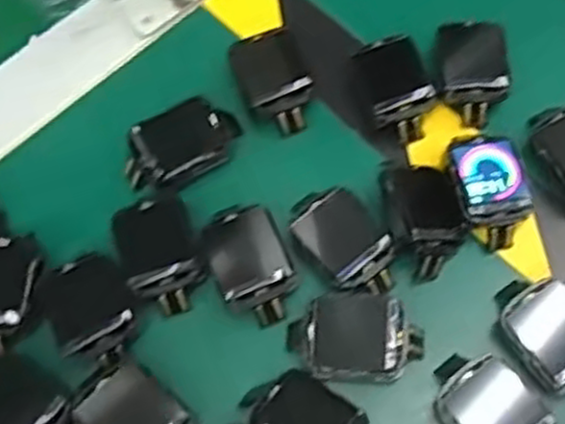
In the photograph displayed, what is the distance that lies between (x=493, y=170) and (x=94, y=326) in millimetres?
175

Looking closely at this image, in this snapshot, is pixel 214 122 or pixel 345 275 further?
pixel 214 122

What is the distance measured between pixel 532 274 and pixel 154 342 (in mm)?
160

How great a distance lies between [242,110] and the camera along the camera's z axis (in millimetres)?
352

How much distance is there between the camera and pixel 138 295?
0.307 metres

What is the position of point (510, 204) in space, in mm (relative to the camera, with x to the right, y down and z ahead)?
(95, -3, 307)

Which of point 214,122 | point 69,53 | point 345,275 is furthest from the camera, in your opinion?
point 69,53

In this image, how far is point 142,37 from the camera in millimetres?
373

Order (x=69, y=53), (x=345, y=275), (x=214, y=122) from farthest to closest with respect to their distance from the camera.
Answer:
(x=69, y=53) → (x=214, y=122) → (x=345, y=275)

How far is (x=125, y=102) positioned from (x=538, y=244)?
20.0 cm

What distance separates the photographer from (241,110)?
0.352m

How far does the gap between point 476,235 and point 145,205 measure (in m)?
0.142

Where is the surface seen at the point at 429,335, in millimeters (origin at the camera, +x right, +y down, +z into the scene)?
(62, 52, 311)

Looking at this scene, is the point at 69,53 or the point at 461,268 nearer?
the point at 461,268

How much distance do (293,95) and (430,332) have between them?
0.121 metres

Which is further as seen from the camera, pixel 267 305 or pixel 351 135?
pixel 351 135

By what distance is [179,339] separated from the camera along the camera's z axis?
31.0 centimetres

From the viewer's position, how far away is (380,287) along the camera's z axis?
1.004 feet

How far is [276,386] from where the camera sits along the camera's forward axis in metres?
0.287

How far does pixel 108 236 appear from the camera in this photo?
0.323 meters

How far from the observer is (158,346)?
0.308m

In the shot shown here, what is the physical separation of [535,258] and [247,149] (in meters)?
0.135

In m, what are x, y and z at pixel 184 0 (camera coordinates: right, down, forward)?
(-0.047, -0.103, 0.376)
